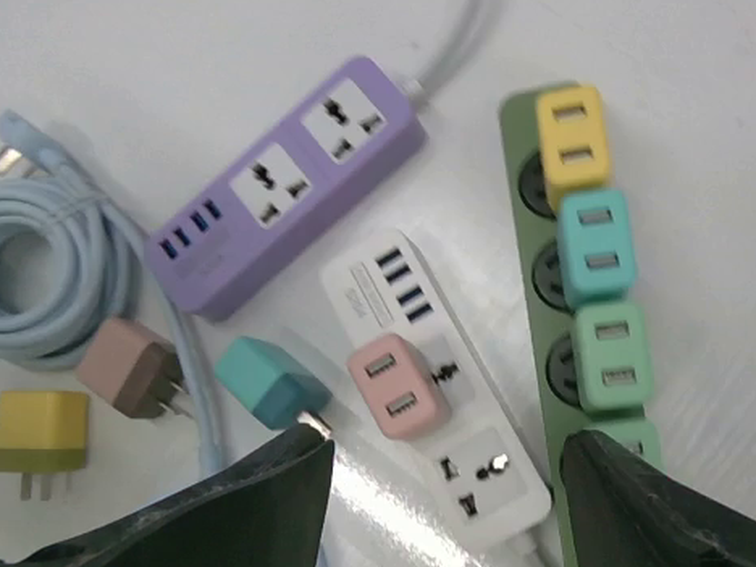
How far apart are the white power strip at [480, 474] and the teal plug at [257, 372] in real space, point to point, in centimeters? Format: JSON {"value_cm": 11.6}
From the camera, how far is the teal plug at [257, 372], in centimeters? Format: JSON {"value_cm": 30.3}
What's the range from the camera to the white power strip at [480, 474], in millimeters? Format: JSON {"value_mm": 291}
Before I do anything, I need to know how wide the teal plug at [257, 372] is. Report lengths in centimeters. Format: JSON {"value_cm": 4.7}
